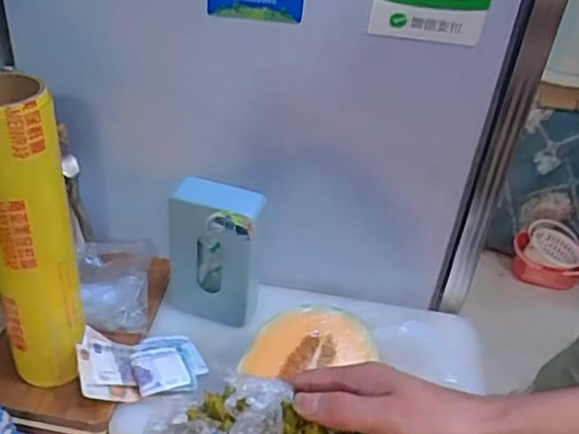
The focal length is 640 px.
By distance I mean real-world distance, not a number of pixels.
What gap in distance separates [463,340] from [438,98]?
333 mm

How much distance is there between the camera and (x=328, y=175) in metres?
0.907

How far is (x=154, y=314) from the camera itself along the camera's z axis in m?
0.892

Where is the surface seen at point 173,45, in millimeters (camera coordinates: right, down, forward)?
(-150, -218, 823)

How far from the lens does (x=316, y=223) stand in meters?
0.938

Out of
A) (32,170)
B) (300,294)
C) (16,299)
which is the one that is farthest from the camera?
(300,294)

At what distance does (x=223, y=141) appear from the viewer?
0.884 m

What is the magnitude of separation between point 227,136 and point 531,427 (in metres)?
0.582

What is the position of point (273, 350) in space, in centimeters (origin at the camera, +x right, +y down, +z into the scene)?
(-2.0, 15.8, 75.2)

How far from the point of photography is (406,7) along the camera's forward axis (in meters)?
0.740

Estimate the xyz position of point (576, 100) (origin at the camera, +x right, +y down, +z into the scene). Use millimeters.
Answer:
(890, -361, 2181)

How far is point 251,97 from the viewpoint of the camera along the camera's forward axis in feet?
2.774

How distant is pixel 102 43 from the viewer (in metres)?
0.836

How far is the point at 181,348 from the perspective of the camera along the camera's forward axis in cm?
81.2

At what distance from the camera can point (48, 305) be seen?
0.679 meters

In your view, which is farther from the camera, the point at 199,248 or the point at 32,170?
the point at 199,248

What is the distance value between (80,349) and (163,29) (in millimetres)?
409

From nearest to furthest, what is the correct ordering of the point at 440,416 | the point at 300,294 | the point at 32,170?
the point at 440,416 → the point at 32,170 → the point at 300,294

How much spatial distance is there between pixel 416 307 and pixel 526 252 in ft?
5.241

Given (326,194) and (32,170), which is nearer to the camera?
(32,170)

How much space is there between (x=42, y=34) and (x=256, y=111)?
1.001 feet

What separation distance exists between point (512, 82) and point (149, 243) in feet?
1.743
